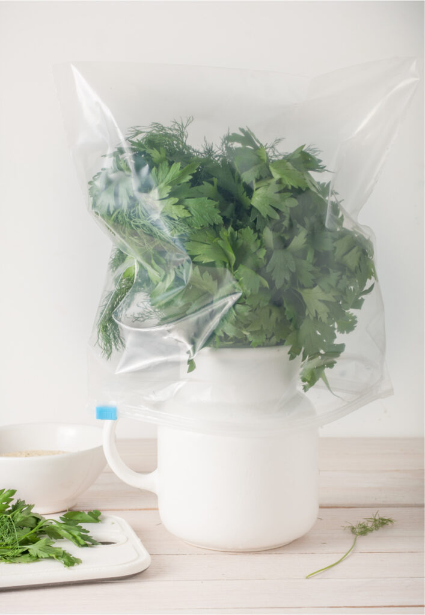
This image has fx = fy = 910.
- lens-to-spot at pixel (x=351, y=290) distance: 72.3 centimeters
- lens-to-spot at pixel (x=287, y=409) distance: 73.4 centimeters
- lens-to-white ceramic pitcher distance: 72.9 centimeters
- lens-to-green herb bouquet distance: 68.9 centimeters
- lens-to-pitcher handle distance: 79.6 centimeters
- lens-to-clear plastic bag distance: 69.3 centimeters
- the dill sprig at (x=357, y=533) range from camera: 79.9 centimeters
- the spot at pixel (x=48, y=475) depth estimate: 79.8 centimeters
